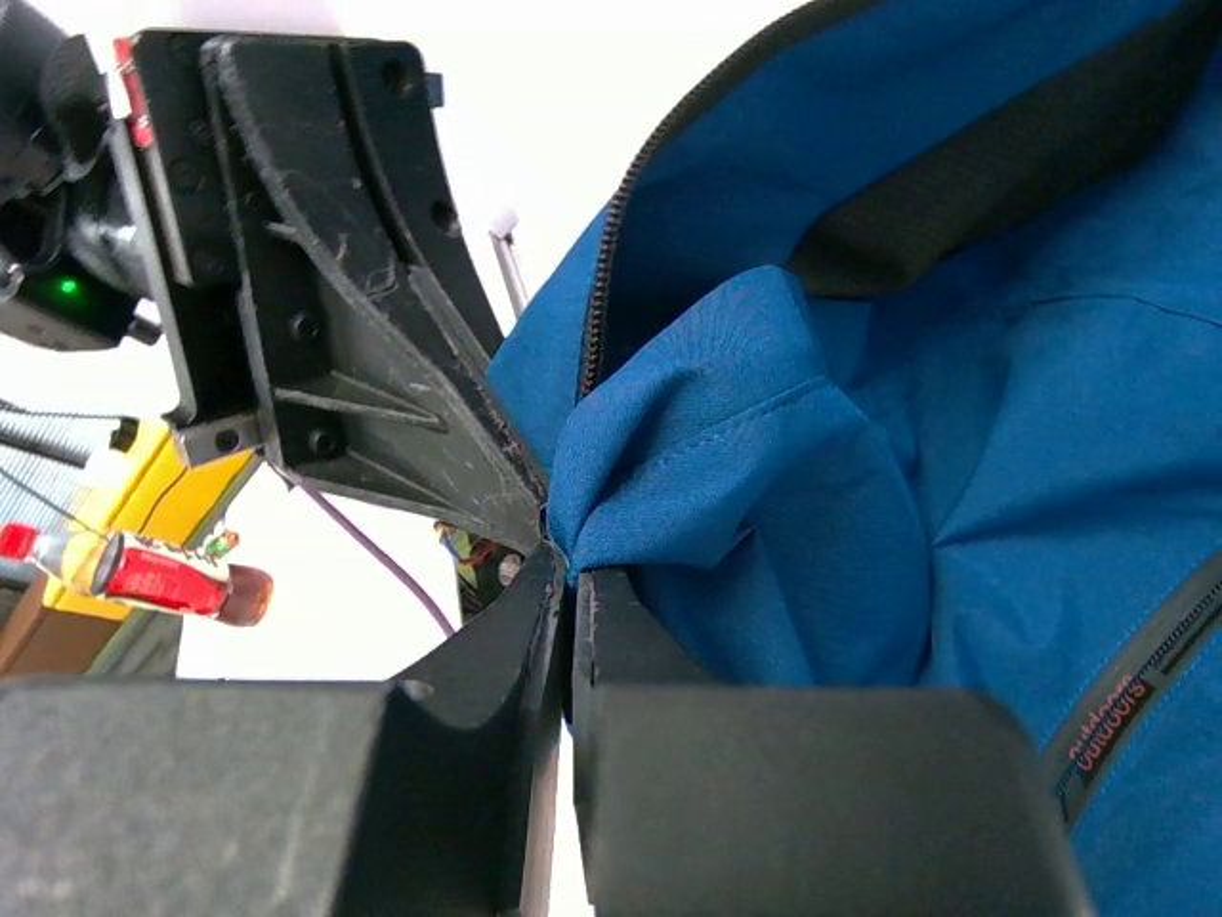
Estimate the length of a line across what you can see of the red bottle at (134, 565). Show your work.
Physical span ≈ 6.1 cm
Edges: (126, 605), (141, 538)
Span in pixels = √((141 − 126)² + (605 − 538)²) = 69 px
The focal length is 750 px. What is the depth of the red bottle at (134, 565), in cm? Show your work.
Distance from the camera = focal length × physical span / span in pixels = 750 × 6.1 / 69 = 66.3 cm
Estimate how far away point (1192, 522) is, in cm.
21.4
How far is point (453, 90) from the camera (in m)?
0.633
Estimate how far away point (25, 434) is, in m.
3.354
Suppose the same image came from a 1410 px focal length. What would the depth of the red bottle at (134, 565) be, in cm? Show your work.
Distance from the camera = focal length × physical span / span in pixels = 1410 × 6.1 / 69 = 124.7 cm
